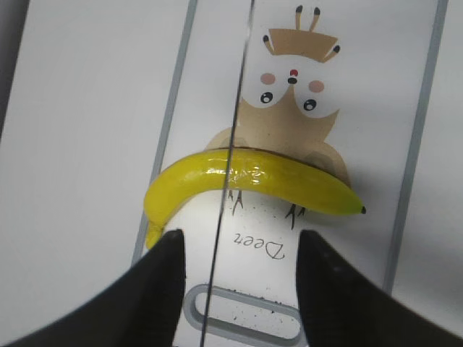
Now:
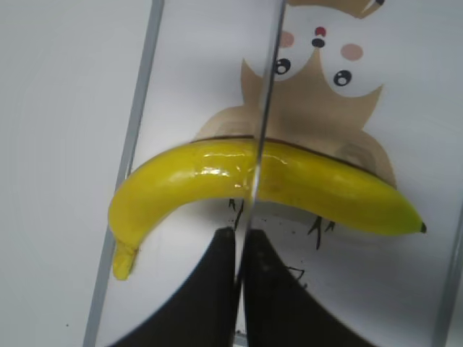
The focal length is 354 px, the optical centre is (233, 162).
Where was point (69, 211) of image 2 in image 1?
[116, 200]
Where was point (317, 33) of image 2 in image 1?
[291, 74]
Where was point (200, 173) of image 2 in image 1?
[205, 172]
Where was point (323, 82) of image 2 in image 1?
[296, 108]
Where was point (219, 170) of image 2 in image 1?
[219, 170]
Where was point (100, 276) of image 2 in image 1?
[137, 247]
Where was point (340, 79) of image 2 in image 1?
[308, 106]
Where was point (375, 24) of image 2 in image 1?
[332, 67]
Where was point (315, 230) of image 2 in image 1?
[291, 215]
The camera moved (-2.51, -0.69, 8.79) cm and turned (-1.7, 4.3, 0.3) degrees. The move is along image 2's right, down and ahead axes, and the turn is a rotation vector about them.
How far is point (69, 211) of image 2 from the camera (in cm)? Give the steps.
Same point in image 1: (116, 200)
Lens distortion: small
Corrected for the turn = (116, 200) rotated by (1.7, -4.3, -0.3) degrees = (86, 191)
Parallax in y = 191 − 211 = -20 px
Pixels from centre = 191 − 162 = 29 px
Depth = (focal length × move down − pixels from centre × move ahead) ÷ parallax = (354 × (-0.69) − 29 × 8.79) ÷ (-20) = (-244.26 − 254.91) ÷ (-20) = -499.17 ÷ (-20) = 25.0 cm
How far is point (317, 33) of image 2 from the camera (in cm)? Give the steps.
Same point in image 1: (291, 74)
Lens distortion: small
Corrected for the turn = (291, 74) rotated by (1.7, -4.3, -0.3) degrees = (264, 63)
Parallax in x = 264 − 317 = -53 px
Pixels from centre = 264 − 233 = 31 px
Depth = (focal length × move right − pixels from centre × move ahead) ÷ parallax = (354 × (-2.51) − 31 × 8.79) ÷ (-53) = (-888.54 − 272.49) ÷ (-53) = -1161.03 ÷ (-53) = 21.9 cm
